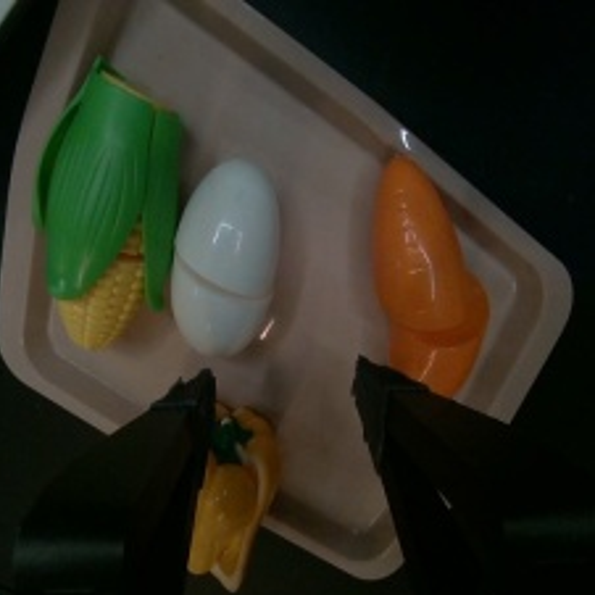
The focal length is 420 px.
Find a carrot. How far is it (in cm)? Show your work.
Position in the image: (419, 264)
Edge pixels: (374, 285), (467, 268)
Size in the image = √((467 - 374)² + (285 - 268)²) = 95 px
Physical size ≈ 3.5 cm
Distance = focal length × physical size / size in the image = 420 × 3.5 / 95 = 15.5 cm
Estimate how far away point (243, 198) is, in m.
0.145
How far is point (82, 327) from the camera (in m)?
0.157
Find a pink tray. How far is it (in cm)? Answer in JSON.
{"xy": [325, 159], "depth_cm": 16.6}
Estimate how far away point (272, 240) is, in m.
0.152
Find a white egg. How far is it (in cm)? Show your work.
Position in the image: (227, 254)
Edge pixels: (175, 256), (277, 256)
Size in the image = 277 - 175 = 102 px
Physical size ≈ 3.8 cm
Distance = focal length × physical size / size in the image = 420 × 3.8 / 102 = 15.6 cm
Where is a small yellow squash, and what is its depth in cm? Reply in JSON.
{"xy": [232, 501], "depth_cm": 16.1}
